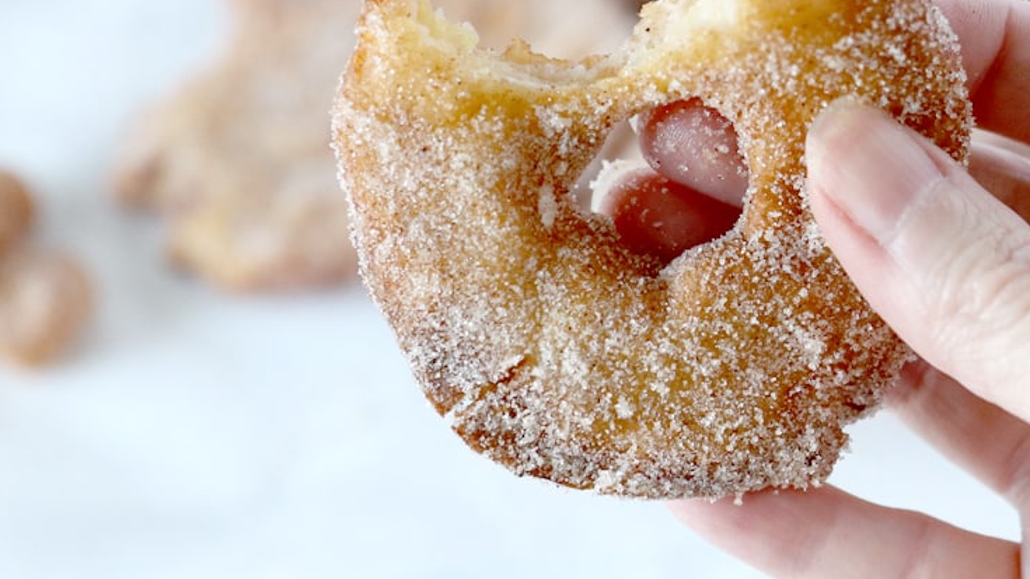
Q1. Estimate the camera's range to the bitten donut. In millimetres, please. Format: JSON
A1. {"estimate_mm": 293}

Q2. Who's farther from the camera here, pixel (x=65, y=117) or pixel (x=397, y=283)? Format: JSON
A2. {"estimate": "pixel (x=65, y=117)"}

Q3. Depth estimate for pixel (x=65, y=310), please. In millimetres, please. Format: JSON
A3. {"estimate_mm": 398}

Q4. Compute the depth of pixel (x=687, y=67) in camera coordinates. In millimetres, please. Format: JSON
A4. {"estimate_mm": 286}

